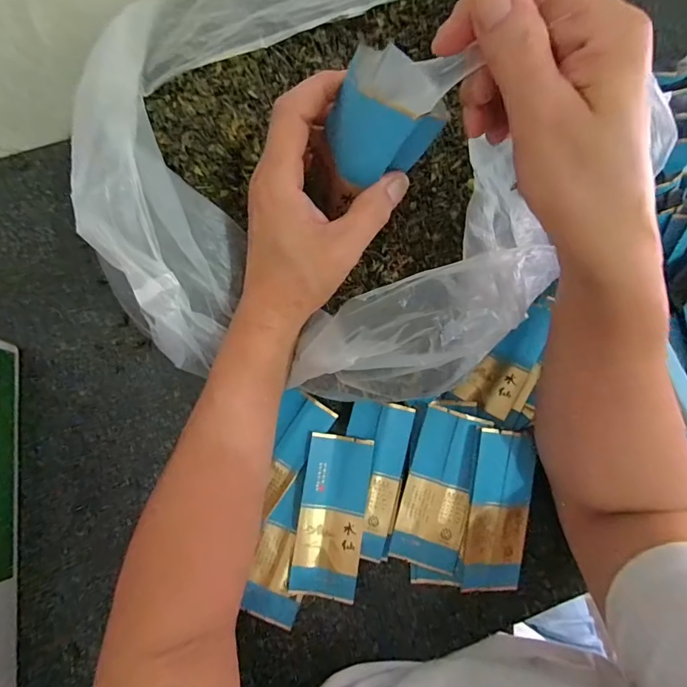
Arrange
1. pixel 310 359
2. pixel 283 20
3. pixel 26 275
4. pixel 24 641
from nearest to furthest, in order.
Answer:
pixel 310 359 → pixel 283 20 → pixel 24 641 → pixel 26 275

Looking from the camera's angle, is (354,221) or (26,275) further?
(26,275)

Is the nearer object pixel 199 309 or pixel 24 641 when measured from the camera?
pixel 199 309

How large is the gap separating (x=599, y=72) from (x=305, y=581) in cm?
37.6

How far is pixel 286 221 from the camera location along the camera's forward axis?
235mm

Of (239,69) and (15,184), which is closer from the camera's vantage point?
(239,69)

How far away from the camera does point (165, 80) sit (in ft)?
0.94

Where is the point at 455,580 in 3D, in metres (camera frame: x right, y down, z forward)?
(0.091, 0.193, 0.343)

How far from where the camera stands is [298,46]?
33.0 cm

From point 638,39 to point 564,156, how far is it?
0.05 meters

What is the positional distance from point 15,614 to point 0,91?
1.554 feet

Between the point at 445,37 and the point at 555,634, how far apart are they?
50.8cm

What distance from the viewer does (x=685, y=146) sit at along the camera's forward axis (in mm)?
325

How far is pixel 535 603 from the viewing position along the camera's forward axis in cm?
34.6

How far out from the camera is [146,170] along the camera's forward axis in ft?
0.89

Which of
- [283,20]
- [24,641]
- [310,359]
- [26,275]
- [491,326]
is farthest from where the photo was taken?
[26,275]

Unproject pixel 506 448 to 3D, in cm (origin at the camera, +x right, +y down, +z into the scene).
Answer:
(12.9, 8.4, 33.5)

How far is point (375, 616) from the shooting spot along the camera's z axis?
0.34 metres

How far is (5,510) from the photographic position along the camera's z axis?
1.157 feet

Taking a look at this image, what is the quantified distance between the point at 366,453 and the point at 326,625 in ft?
0.46

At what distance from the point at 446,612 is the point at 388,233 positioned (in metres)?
0.31

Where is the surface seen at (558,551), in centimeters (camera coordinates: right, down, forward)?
(17.7, 17.1, 34.7)

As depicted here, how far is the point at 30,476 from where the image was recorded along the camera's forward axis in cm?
37.2
